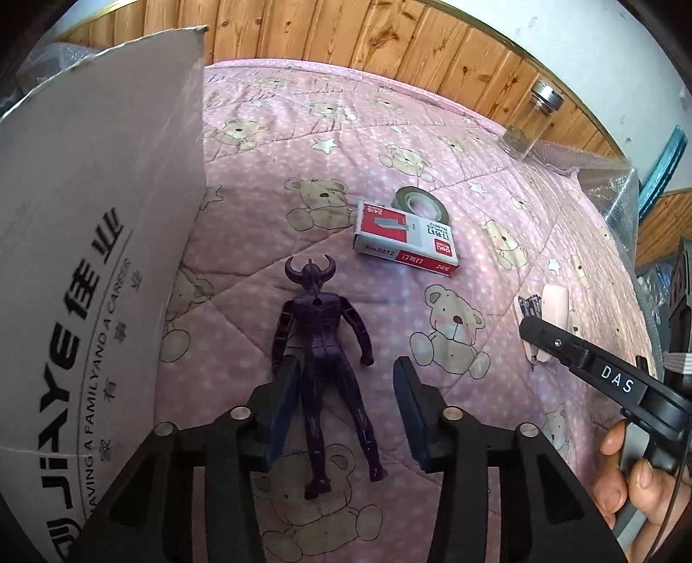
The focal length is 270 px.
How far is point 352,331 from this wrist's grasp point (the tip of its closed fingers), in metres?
0.018

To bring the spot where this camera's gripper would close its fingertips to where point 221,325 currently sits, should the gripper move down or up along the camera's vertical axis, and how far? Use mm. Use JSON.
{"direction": "up", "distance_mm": 18}

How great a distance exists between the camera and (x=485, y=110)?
42.1 cm

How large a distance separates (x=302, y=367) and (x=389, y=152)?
23.2 centimetres

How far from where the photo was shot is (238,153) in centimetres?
19.3

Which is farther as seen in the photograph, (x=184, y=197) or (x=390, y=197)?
(x=390, y=197)

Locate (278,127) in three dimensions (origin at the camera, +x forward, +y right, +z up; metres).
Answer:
(0.229, -0.069, 0.171)

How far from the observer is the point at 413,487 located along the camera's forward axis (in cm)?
10.6

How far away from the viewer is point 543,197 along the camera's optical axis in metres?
0.341

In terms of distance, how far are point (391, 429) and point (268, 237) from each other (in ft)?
0.428

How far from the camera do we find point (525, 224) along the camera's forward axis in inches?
10.20

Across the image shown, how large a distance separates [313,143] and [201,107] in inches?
5.36

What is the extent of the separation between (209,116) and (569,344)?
0.385 metres

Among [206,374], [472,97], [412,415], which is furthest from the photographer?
[472,97]

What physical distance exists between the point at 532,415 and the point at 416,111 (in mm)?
446

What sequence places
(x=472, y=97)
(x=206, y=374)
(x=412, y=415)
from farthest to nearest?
(x=472, y=97), (x=206, y=374), (x=412, y=415)

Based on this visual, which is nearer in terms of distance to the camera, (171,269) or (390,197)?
(171,269)

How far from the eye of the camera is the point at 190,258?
0.137 metres

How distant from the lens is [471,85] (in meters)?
0.375

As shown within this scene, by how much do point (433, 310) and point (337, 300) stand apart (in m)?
0.066

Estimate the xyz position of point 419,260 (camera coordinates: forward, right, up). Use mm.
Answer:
(165, 47, 21)

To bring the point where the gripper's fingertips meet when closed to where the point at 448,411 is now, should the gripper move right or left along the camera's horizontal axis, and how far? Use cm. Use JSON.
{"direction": "right", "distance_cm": 3.3}

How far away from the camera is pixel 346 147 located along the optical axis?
9.16 inches

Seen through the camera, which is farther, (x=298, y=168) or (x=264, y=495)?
(x=298, y=168)

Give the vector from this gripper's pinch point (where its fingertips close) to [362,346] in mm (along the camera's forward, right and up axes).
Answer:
(1, 8, 8)

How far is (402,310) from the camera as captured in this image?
0.509 ft

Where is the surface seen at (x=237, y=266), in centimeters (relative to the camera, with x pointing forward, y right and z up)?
(14.3, -6.2, 1.6)
